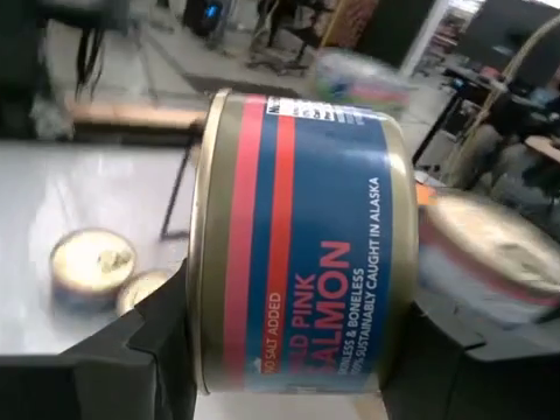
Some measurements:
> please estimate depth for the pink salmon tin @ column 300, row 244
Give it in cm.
7.6 centimetres
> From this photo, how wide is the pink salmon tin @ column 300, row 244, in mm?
47 millimetres
